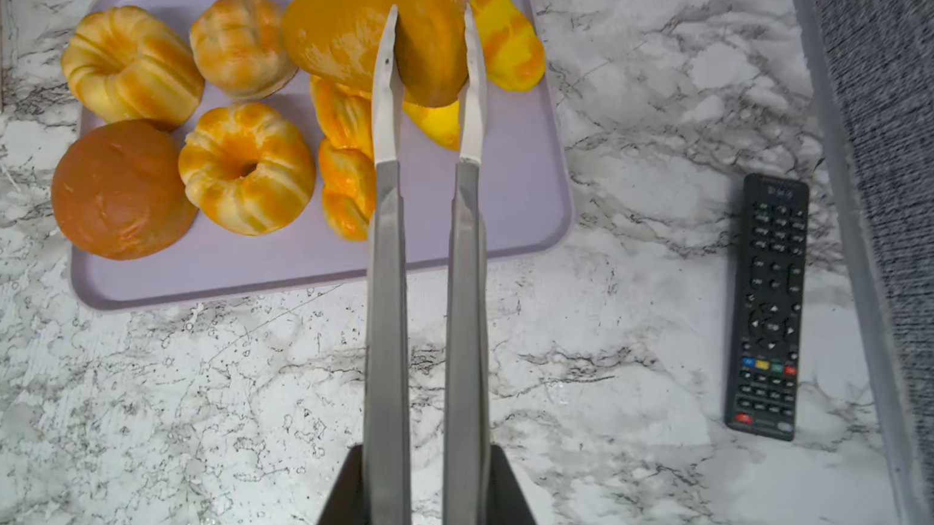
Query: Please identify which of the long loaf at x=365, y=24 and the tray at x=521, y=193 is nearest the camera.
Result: the long loaf
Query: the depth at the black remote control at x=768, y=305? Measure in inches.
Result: About 11.3 inches from the camera.
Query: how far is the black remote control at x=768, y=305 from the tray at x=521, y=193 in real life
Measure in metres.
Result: 0.189 metres or so.
